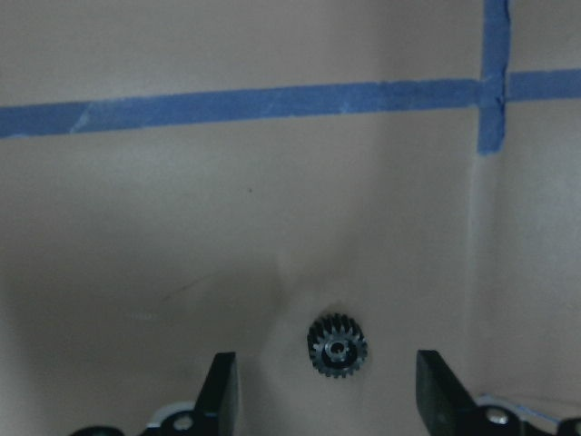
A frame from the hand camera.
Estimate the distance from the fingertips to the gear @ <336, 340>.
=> 1.3 centimeters
